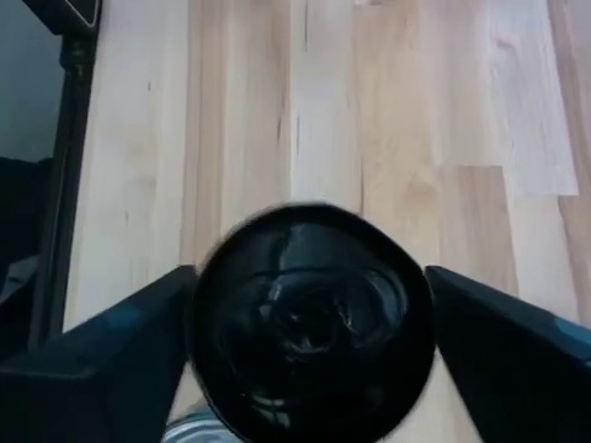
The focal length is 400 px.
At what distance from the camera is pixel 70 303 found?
246 millimetres

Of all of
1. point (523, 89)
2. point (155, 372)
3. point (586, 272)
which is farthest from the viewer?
point (523, 89)

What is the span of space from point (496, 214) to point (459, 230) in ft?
0.083

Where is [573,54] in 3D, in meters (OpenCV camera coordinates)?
(0.185, -0.111, 0.269)

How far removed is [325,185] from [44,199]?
0.607 ft

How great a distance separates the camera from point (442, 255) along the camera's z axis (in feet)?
0.802

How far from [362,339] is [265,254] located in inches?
1.13

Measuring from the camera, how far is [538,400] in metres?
0.069

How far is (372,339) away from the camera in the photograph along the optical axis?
0.089 m

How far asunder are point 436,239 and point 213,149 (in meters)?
0.153

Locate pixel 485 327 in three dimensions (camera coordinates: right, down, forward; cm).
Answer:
(3.8, 2.1, 8.2)

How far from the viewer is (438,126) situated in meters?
0.262

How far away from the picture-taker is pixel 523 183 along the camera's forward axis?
25.2 centimetres

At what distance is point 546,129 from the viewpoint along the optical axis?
25.9cm

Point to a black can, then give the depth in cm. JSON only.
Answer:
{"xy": [309, 323], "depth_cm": 8.9}

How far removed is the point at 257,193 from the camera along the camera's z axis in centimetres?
25.7

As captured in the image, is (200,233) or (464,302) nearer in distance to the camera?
(464,302)
